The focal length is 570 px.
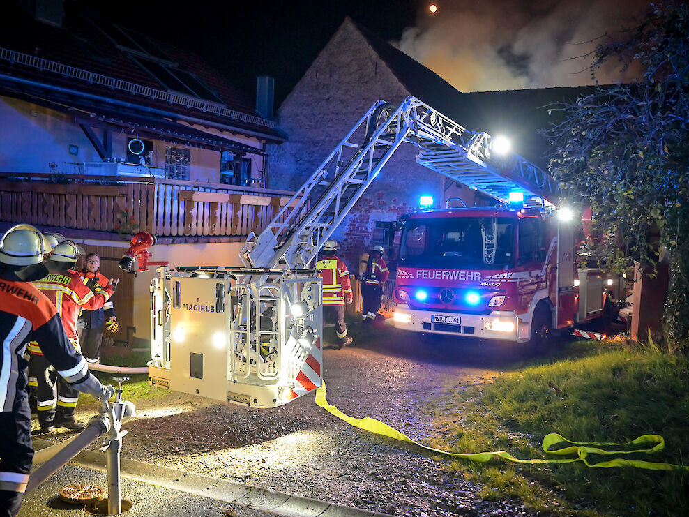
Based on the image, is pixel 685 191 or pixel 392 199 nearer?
pixel 685 191

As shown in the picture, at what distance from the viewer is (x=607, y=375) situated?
6.60 metres

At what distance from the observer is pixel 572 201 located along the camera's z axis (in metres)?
8.38

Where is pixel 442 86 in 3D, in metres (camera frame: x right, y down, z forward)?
(3.93, -6.90, 22.99)

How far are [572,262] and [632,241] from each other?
2.27 m

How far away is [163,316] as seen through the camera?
6.06 metres

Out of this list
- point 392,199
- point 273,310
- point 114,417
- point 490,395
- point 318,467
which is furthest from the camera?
point 392,199

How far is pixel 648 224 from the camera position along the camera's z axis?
766 centimetres

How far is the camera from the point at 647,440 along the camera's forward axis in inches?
196

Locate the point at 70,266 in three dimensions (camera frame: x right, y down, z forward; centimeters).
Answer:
(-280, 9, 573)

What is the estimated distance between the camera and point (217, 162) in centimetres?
1662

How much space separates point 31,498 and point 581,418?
478cm

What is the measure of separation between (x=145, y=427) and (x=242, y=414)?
1.03m

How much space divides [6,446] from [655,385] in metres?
6.04

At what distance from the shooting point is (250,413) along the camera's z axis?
6229 millimetres

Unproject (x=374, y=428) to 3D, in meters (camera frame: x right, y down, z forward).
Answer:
(0.30, 1.72, 5.73)

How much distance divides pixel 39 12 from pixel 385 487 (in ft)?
51.8

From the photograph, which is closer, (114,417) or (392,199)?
(114,417)

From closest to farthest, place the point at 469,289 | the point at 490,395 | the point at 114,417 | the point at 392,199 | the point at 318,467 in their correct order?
the point at 114,417 → the point at 318,467 → the point at 490,395 → the point at 469,289 → the point at 392,199

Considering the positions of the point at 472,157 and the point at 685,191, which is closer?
the point at 685,191

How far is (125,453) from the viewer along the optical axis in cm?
495

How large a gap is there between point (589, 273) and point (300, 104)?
10849 millimetres

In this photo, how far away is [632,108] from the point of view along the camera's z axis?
22.8 feet
